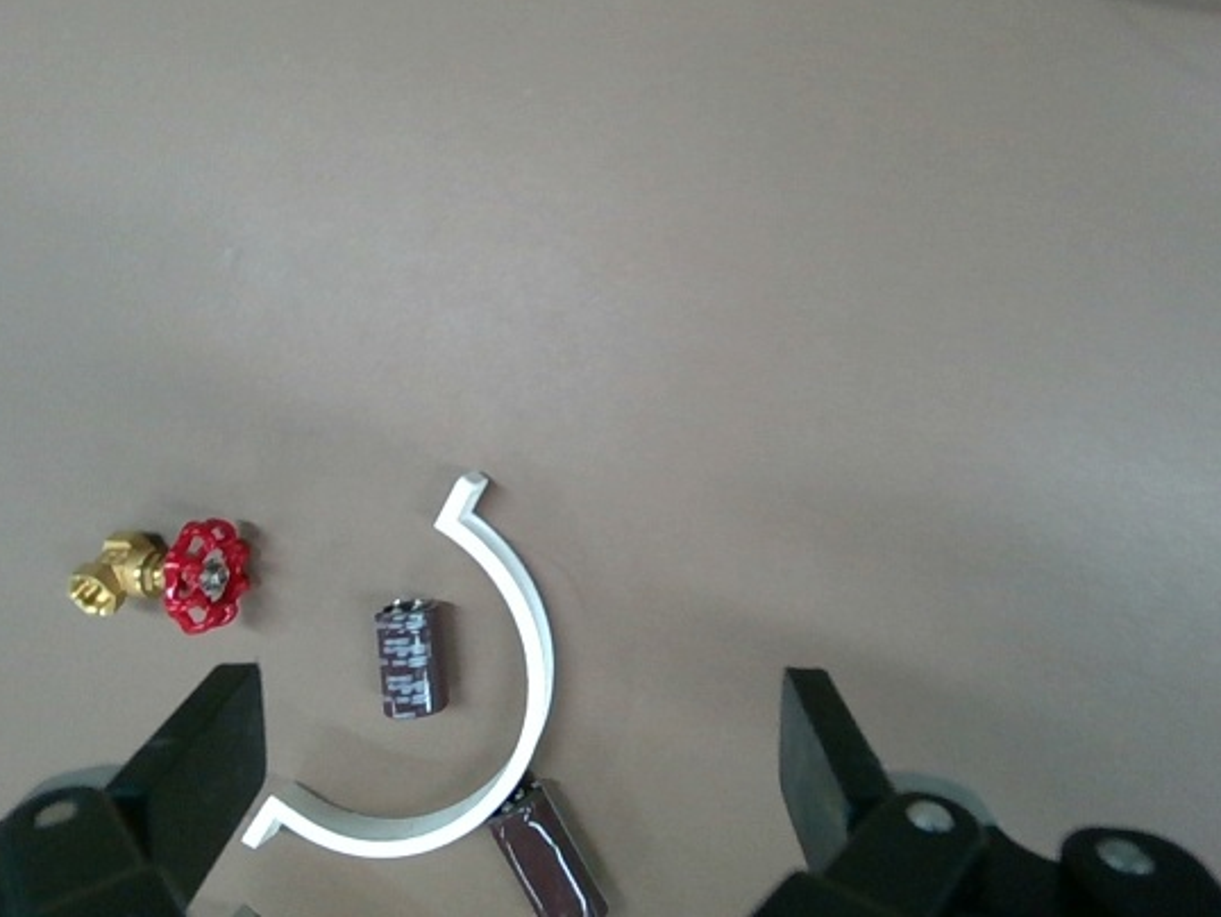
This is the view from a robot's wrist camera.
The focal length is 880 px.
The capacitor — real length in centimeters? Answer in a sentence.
It comes to about 5.1 cm.
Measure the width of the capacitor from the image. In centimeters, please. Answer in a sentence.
I'd say 2.9 cm.
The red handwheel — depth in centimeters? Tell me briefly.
38.3 cm, roughly.
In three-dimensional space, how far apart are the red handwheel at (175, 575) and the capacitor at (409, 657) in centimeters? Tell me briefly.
Estimated: 10.8 cm.
